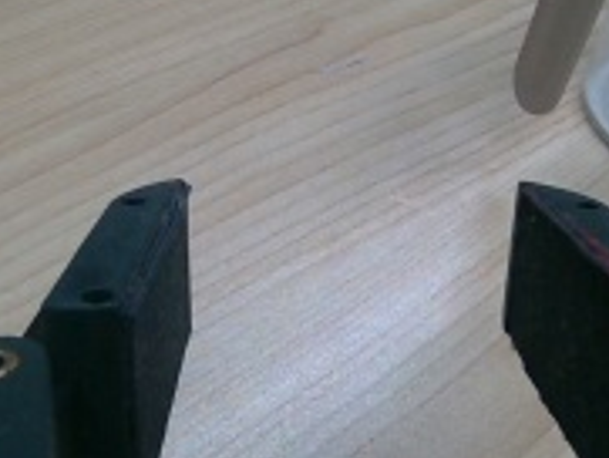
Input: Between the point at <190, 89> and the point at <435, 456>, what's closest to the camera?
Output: the point at <435, 456>
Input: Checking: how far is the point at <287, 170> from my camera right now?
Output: 0.195m
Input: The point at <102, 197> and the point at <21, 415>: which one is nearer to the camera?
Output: the point at <21, 415>
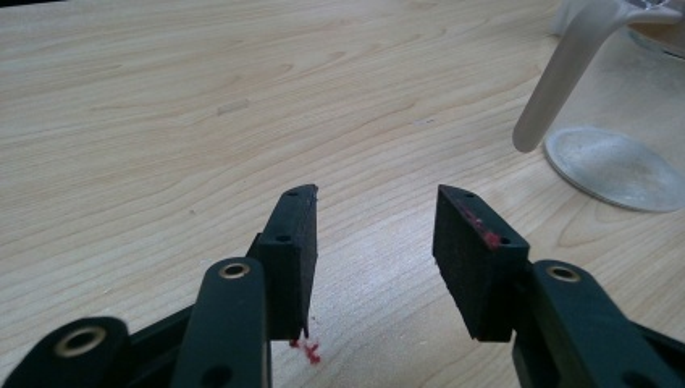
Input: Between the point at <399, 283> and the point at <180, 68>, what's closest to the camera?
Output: the point at <399, 283>
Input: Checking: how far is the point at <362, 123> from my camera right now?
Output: 0.226m
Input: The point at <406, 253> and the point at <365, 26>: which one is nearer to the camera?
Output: the point at <406, 253>
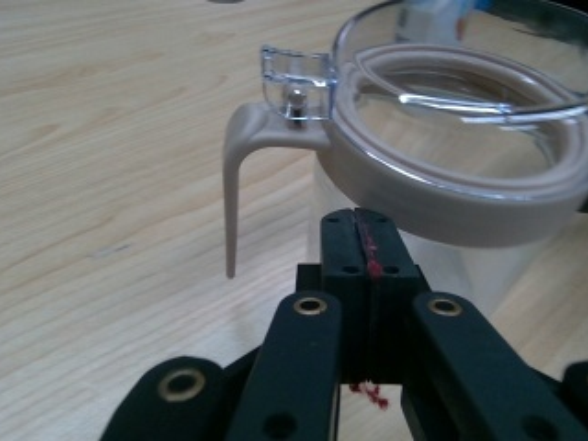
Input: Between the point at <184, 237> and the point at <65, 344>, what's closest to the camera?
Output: the point at <65, 344>
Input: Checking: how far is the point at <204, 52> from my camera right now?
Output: 0.327m
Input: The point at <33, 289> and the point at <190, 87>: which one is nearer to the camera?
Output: the point at <33, 289>
